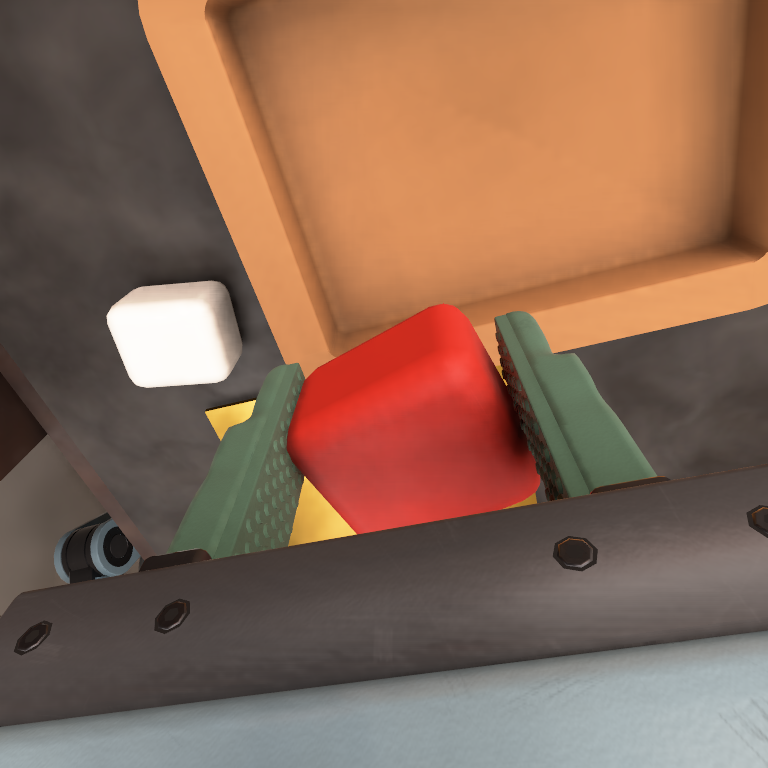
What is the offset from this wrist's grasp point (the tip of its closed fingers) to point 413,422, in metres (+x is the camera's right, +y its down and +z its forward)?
(0.001, 0.014, -0.039)

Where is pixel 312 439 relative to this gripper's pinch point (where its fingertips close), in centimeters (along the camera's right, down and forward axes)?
(-2.2, 1.8, -3.3)

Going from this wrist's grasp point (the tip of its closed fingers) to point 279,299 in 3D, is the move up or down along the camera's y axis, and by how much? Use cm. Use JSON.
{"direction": "up", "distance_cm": 3.3}

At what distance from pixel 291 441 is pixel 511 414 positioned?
0.054 m

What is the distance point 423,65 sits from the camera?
0.205 meters

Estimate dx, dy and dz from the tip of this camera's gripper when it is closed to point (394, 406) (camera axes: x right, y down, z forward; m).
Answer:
(-0.003, 0.010, -0.040)

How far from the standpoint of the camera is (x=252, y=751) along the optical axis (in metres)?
0.047

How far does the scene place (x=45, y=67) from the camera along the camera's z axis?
0.211m

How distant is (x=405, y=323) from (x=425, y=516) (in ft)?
0.168

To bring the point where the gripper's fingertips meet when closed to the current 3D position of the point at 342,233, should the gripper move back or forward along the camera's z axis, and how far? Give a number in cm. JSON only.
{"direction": "forward", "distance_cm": 8.8}

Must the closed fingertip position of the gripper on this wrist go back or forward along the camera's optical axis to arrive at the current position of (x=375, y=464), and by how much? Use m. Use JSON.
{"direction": "back", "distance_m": 0.032}

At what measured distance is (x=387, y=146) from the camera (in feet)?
0.723

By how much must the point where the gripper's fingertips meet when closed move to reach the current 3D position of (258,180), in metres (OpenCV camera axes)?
(-0.056, -0.076, 0.047)

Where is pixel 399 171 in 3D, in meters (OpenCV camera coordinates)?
(0.007, -0.096, 0.226)

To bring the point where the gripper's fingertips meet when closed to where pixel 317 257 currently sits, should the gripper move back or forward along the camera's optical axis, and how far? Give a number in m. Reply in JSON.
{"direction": "forward", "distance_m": 0.094}

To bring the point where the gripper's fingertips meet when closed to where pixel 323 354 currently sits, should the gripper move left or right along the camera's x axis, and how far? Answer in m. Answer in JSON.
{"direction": "left", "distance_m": 0.034}

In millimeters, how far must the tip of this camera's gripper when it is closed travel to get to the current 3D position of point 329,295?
116

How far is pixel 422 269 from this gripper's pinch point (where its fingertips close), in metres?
0.110

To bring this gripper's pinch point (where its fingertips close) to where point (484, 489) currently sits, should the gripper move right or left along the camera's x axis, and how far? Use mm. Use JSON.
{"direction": "right", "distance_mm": 20}

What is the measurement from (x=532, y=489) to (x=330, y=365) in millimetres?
63
